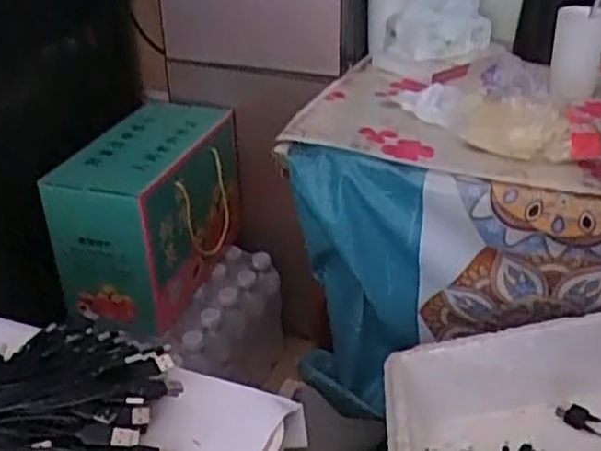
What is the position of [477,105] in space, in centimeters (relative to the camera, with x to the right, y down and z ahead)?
(20.9, -14.2, 84.0)

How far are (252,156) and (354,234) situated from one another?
0.368 metres

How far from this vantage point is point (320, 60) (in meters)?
1.157

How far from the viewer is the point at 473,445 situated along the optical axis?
815 millimetres

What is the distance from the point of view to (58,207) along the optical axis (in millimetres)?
1009

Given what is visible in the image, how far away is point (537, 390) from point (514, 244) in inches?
6.72

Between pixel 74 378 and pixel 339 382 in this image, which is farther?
pixel 339 382

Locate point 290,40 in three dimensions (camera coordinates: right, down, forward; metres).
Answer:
(-0.016, -0.292, 1.120)

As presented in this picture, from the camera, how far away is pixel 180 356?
104.9 cm

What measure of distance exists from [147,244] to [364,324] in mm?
327

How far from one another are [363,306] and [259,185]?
1.263 feet

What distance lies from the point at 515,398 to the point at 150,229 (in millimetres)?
537

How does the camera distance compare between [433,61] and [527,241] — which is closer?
[527,241]

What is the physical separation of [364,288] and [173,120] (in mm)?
438

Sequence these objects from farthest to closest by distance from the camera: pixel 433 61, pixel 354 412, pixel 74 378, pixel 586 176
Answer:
pixel 433 61, pixel 354 412, pixel 586 176, pixel 74 378

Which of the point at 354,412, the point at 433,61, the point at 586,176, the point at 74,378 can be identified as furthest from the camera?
the point at 433,61

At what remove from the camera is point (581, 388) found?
80.9 cm

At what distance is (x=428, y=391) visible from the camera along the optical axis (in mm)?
835

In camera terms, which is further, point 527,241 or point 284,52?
point 284,52

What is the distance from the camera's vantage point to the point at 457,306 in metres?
0.916

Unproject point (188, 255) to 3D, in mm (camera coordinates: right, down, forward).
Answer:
(-173, 46, 1104)

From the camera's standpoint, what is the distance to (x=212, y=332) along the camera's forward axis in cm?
113.7

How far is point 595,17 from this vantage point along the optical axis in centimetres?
102.9
